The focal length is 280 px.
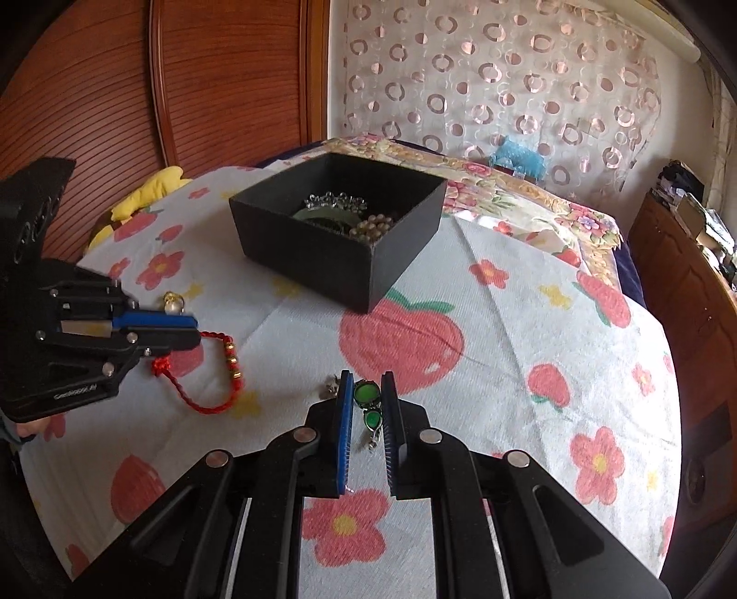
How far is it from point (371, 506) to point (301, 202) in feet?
0.829

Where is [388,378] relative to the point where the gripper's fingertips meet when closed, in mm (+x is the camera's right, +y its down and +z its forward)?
(7, -9, -18)

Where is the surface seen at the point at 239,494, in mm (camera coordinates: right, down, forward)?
(-36, 51, 61)

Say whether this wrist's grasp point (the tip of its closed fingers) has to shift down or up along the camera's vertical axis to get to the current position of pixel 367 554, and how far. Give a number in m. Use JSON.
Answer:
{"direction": "down", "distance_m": 0.074}

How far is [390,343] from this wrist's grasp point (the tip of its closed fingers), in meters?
0.048

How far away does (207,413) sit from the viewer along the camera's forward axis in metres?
0.134

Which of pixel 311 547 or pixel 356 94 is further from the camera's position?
pixel 356 94

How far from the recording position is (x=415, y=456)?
0.074 meters

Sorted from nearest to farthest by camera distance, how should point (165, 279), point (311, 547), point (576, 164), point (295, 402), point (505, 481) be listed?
point (505, 481)
point (311, 547)
point (295, 402)
point (165, 279)
point (576, 164)

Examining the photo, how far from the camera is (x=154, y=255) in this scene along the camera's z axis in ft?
0.759

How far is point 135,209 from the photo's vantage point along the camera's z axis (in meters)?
0.456

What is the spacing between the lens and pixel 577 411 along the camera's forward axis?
0.138 m

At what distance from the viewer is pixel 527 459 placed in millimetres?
63

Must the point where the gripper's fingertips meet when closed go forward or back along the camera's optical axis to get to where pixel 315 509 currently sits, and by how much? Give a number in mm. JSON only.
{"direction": "back", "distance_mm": 22}

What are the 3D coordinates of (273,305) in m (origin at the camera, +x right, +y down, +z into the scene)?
(-0.066, -0.004, 0.191)

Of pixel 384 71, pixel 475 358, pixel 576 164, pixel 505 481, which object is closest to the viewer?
pixel 505 481

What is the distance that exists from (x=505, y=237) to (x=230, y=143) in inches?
40.46

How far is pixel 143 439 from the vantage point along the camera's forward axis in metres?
0.116

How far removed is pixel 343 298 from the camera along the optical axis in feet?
0.608

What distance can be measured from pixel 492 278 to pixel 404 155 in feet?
3.873

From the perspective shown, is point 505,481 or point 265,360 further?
point 265,360

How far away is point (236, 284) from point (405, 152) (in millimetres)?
1259

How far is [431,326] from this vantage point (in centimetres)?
18.3

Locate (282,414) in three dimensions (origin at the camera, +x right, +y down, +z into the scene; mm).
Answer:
(-45, 55, 140)

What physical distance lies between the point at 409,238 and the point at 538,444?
156 mm

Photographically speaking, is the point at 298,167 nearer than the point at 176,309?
No

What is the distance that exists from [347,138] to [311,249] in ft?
4.499
